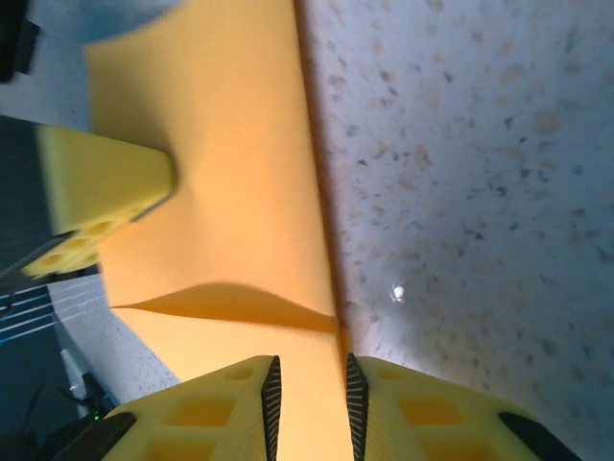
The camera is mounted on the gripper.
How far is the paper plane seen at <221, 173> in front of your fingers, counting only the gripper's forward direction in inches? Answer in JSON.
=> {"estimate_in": 2.1}
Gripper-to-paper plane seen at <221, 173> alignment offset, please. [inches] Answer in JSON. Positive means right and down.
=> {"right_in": -1.2, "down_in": -1.4}
